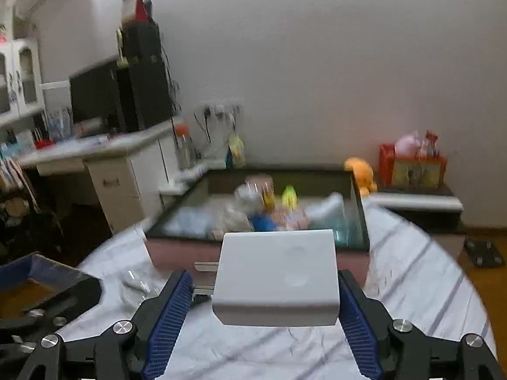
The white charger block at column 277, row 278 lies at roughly 4 in from the camera.
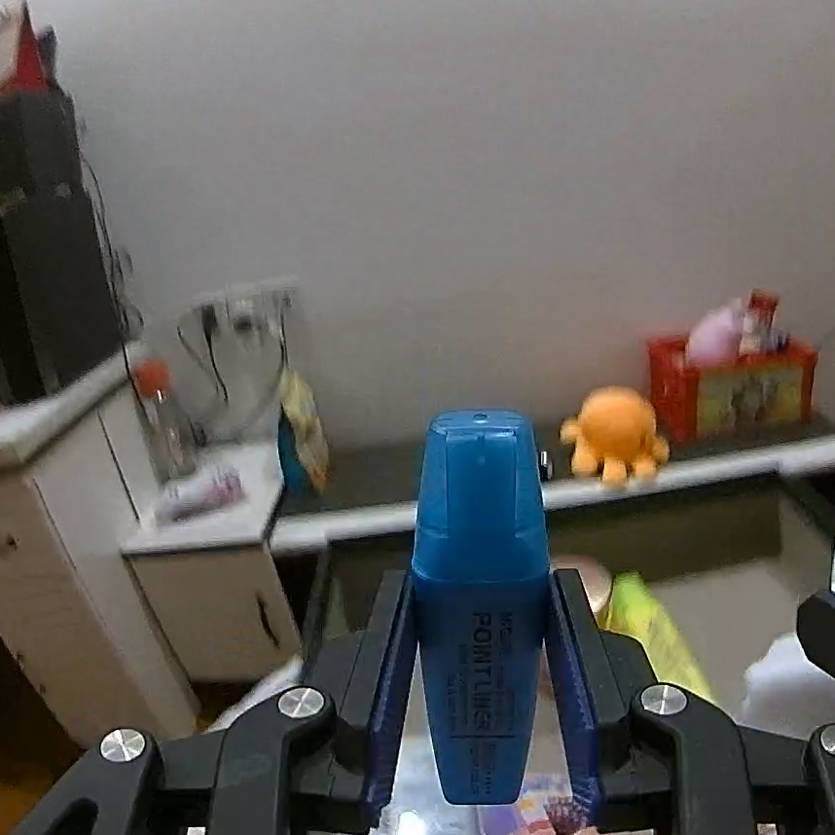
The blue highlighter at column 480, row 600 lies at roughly 4 in from the camera.
